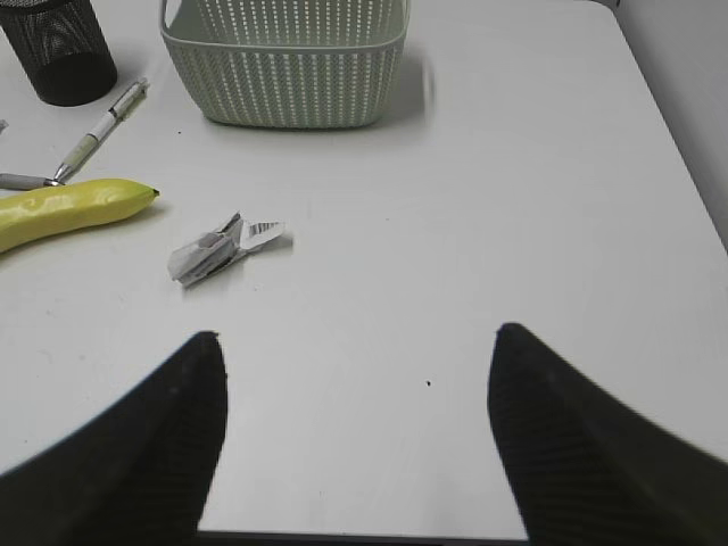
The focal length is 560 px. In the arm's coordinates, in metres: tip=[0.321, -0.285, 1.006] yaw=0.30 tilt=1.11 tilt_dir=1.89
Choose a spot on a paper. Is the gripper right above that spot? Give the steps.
Paper: at (217, 251)
Going straight down, the gripper lands: below the image
Offset right in the image ≈ -0.105 m
Offset up in the image ≈ 0.197 m
Image right, in the arm's axes = (cos(yaw), sin(yaw)) = (cos(0.30), sin(0.30)) = (0.955, 0.296)
Image up, in the arm's axes = (-sin(yaw), cos(yaw)) = (-0.296, 0.955)
Move = offset right × image right + offset up × image up = -0.105 × (0.955, 0.296) + 0.197 × (-0.296, 0.955) = (-0.159, 0.157) m
Target = tip + move = (0.321, -0.285) + (-0.159, 0.157) = (0.162, -0.128) m
Length of the move = √((-0.159)² + 0.157²) = 0.223 m
Lined up (within 0.02 m)? 0.223 ≥ 0.02, so no
